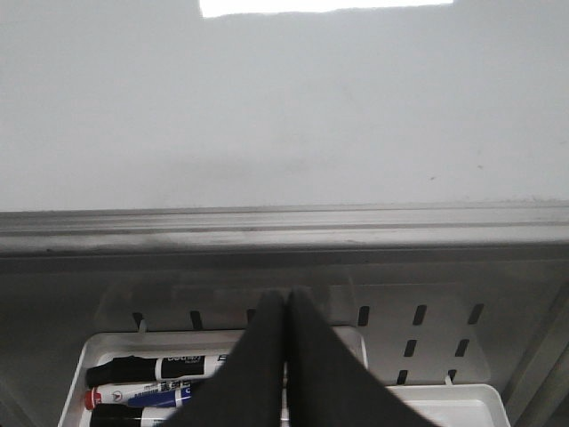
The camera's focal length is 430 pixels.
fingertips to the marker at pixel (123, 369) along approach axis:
14.6 cm
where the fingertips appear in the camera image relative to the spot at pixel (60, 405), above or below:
above
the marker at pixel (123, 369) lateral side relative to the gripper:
left
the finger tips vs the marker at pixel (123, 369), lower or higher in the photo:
higher
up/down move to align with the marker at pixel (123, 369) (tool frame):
down by 14.2 cm
